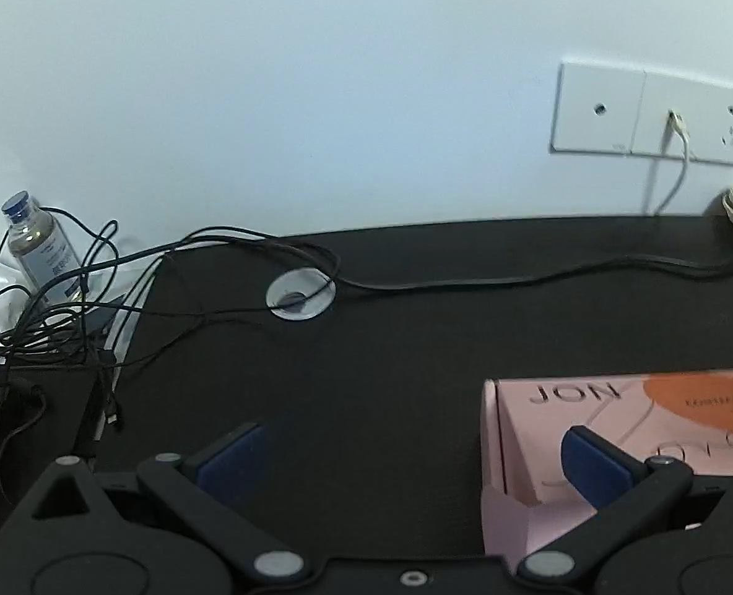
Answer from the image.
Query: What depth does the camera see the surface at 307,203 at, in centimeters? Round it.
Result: 45 cm
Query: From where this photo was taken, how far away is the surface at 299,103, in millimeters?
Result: 382 mm
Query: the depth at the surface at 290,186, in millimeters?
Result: 437 mm
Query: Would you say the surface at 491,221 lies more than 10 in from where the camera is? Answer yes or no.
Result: Yes
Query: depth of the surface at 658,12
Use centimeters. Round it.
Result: 30 cm
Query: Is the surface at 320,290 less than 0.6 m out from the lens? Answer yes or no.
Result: Yes
